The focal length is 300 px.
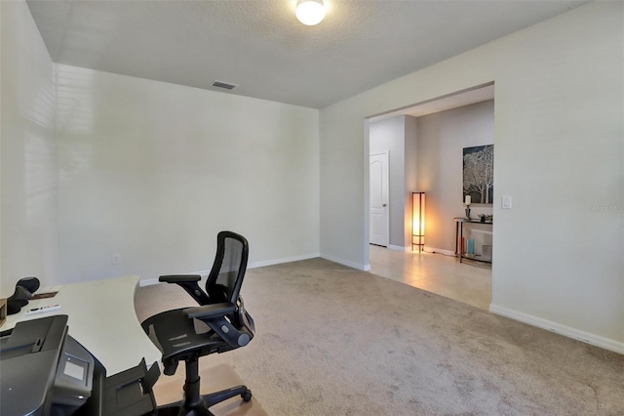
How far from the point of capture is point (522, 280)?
282cm

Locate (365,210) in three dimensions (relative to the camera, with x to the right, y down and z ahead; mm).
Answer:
(806, 37, 4562)

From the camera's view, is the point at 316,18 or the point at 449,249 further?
the point at 449,249

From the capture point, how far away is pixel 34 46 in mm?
2564

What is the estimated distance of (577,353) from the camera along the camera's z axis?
2.28 metres

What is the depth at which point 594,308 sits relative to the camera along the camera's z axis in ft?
7.88

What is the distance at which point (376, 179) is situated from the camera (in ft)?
21.8

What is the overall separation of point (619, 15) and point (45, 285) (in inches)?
208

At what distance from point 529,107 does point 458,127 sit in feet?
9.80

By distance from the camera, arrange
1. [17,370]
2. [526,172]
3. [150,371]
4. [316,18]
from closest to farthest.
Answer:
[17,370] → [150,371] → [316,18] → [526,172]

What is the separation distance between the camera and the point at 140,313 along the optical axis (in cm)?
301

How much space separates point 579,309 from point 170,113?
192 inches

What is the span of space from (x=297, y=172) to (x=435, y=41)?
293cm

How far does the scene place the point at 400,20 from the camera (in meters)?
2.54

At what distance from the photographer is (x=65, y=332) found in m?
0.79

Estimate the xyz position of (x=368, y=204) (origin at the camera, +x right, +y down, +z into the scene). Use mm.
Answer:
(855, -52, 4590)

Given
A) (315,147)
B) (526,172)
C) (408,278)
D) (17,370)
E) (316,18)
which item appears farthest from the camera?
(315,147)

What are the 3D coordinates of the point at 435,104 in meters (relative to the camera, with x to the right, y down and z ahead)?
(2.17, -1.82, 5.29)

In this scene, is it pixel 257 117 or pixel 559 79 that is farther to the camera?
pixel 257 117

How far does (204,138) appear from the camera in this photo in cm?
432

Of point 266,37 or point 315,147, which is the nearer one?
point 266,37

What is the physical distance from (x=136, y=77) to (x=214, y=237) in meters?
2.31

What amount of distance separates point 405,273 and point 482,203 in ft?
6.75
